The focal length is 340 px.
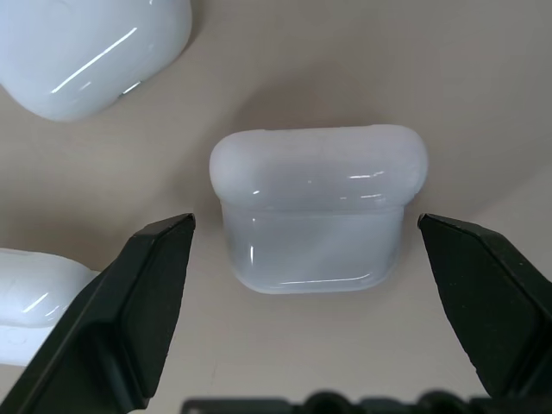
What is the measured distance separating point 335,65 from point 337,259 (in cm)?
5.1

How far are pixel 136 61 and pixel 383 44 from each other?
2.35 inches

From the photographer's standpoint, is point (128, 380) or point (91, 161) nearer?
point (128, 380)

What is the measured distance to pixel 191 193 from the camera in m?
0.098

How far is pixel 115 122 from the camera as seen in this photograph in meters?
0.089

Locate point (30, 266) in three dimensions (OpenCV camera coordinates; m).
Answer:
(-0.060, 0.014, 0.083)

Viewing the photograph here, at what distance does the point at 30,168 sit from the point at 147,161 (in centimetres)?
3.2

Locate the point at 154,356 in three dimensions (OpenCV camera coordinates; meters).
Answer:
(-0.025, 0.031, 0.071)

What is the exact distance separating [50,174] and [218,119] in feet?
0.163

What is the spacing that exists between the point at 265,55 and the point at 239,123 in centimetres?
1.8

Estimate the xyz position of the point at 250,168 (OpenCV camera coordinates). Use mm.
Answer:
(-6, -9, 76)

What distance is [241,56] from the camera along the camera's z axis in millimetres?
85

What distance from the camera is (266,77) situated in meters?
0.088

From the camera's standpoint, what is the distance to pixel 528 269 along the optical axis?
0.216ft

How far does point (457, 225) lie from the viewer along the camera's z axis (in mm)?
83

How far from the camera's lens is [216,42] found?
0.084m

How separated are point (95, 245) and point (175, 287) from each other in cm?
3.7

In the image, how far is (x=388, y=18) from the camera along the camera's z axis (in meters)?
0.083

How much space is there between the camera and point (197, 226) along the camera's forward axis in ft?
0.333

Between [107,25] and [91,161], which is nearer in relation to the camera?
[107,25]
